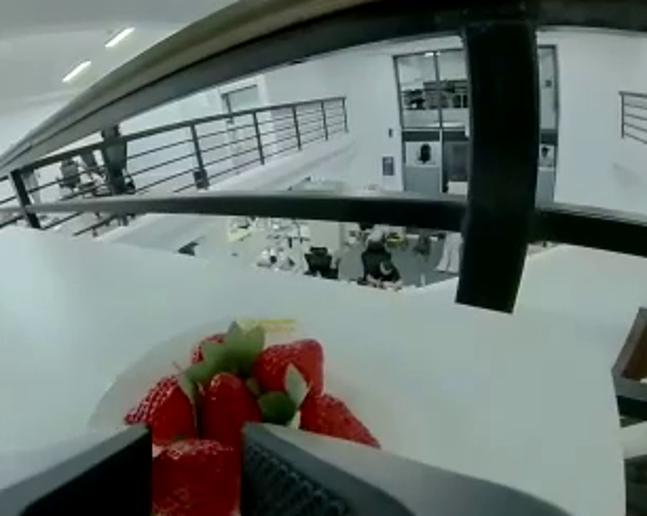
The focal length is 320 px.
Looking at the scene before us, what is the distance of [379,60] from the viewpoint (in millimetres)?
6079

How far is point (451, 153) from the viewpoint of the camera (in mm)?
6453

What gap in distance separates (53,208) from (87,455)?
1.039 m

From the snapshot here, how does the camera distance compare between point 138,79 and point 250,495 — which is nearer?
point 250,495

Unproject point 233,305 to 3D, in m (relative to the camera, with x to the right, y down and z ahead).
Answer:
(-0.072, 0.039, 0.254)

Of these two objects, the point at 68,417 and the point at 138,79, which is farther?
the point at 138,79

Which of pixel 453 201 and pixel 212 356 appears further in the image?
pixel 453 201

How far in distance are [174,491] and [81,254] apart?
1.499 feet

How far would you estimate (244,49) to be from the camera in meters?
0.312

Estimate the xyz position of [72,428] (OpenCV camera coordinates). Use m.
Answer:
(-0.138, 0.103, 0.133)

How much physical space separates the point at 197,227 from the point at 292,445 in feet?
12.800

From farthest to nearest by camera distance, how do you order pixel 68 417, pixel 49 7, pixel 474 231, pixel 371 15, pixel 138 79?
pixel 49 7 → pixel 138 79 → pixel 474 231 → pixel 371 15 → pixel 68 417

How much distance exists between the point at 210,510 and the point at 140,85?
49.9 centimetres

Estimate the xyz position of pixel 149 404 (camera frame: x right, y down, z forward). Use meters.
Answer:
(-0.068, 0.062, 0.110)

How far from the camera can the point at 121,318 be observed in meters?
0.241

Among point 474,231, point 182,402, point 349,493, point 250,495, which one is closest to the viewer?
point 349,493

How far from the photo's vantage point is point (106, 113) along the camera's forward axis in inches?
17.33

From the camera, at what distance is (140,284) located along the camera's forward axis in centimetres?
29.7

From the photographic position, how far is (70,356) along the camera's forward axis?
19.0 cm

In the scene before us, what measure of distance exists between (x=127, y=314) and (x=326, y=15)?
332 mm

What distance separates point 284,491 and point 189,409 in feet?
0.194

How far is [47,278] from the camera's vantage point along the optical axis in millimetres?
324

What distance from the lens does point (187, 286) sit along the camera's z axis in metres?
0.289
